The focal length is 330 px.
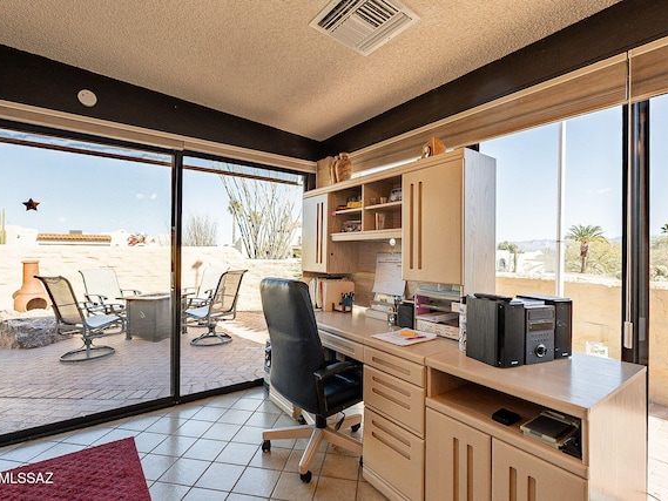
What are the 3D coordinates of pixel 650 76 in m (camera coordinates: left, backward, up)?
(-1.46, -1.58, 0.80)

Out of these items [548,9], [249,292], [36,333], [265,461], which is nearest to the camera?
[548,9]

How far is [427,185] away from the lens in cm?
215

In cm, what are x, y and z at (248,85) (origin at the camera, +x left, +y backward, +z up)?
(65, -252, 126)

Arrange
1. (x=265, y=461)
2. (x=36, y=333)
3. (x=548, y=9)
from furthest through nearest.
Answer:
(x=36, y=333) > (x=265, y=461) > (x=548, y=9)

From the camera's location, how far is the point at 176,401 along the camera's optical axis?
2.81 metres

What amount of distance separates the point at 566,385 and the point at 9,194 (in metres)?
3.39

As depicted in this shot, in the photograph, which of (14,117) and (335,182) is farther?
(335,182)

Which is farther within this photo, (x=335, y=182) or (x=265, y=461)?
(x=335, y=182)

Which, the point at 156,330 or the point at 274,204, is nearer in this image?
the point at 156,330

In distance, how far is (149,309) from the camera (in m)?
2.94

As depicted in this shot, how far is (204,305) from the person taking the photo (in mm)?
3291

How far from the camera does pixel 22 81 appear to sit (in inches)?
84.1

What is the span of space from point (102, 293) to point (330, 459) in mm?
2252

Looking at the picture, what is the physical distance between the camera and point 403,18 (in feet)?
5.77

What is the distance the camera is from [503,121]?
6.94 ft

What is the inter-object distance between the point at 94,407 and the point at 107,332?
597 millimetres

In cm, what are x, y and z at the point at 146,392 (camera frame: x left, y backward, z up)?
(160, -280, -121)

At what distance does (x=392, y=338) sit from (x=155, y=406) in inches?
82.3

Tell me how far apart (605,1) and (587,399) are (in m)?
1.86

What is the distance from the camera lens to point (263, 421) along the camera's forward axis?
101 inches

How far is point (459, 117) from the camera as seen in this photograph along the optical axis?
232cm

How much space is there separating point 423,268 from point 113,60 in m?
2.48
